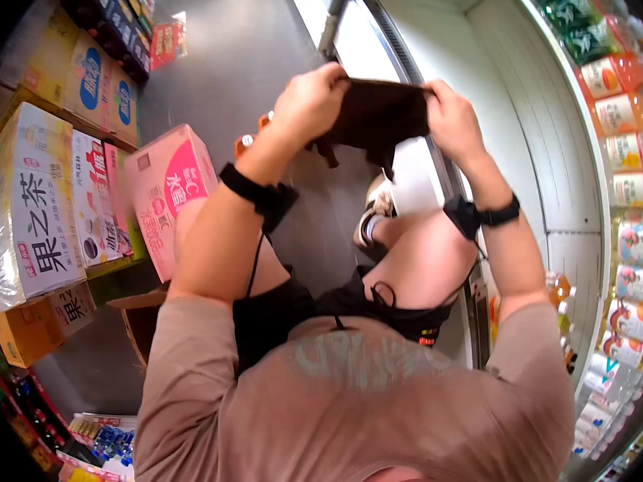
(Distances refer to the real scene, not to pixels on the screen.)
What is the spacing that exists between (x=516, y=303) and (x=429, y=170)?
1.235 ft

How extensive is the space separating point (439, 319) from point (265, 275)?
364 millimetres

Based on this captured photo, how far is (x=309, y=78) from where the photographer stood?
0.805ft

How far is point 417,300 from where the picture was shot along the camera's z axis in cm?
43.1

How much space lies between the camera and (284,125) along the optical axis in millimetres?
246

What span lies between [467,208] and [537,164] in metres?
0.688

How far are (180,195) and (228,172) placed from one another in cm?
44.9

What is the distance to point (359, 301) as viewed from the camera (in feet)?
1.637

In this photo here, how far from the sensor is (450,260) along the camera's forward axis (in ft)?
1.331

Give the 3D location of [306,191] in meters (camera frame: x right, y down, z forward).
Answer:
(-0.057, -0.182, 0.891)

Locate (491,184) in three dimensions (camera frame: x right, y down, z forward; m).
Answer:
(0.209, -0.068, 0.246)

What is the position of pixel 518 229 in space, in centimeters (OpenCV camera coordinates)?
(26.2, -1.2, 25.2)

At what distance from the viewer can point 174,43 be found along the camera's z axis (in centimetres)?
70.7

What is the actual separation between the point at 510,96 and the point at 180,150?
1.097 metres

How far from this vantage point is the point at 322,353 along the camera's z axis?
284 millimetres

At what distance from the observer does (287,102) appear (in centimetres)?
25.2

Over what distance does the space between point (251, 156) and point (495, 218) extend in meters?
0.313

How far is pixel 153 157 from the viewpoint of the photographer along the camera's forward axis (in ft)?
1.875
